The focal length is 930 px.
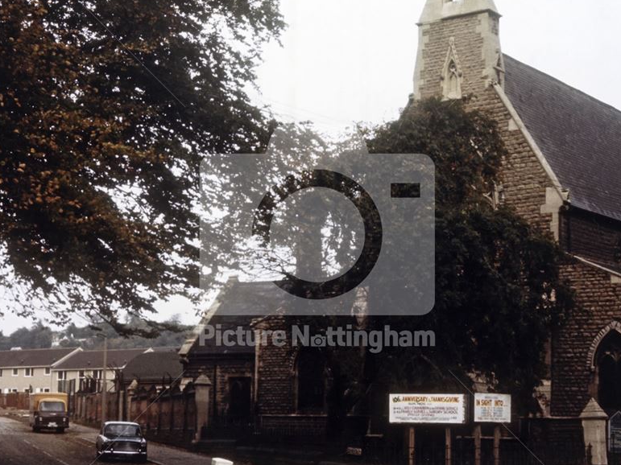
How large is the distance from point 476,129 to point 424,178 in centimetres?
270

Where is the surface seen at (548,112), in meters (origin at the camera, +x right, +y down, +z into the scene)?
(9.41, -4.77, 36.65)

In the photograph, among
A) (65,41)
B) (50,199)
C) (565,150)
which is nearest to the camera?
(50,199)

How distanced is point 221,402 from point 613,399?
18198mm

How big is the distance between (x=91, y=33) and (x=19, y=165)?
604cm

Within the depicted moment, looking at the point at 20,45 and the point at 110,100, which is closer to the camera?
the point at 20,45

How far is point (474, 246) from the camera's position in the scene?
78.9ft

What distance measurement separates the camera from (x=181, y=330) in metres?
22.0

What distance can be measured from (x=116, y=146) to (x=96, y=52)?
4459 mm

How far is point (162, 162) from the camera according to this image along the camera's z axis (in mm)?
21443

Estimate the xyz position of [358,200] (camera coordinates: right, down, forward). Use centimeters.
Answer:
(125, -84, 2442)

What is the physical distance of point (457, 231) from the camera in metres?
23.9

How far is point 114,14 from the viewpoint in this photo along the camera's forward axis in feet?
72.6

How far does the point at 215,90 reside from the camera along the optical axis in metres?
24.3

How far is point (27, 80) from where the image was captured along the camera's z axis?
59.2ft

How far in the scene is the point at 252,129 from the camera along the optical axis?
24.2 m

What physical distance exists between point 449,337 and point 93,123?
1102 cm

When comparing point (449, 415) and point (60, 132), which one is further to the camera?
point (449, 415)

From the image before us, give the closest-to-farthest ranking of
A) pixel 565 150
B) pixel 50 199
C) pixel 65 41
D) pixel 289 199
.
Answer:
1. pixel 50 199
2. pixel 65 41
3. pixel 289 199
4. pixel 565 150

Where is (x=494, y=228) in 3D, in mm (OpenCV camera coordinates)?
(4864, -117, 24513)

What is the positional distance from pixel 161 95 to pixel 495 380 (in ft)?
39.3

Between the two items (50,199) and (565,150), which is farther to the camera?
(565,150)

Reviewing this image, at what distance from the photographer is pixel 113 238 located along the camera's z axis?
19343 millimetres
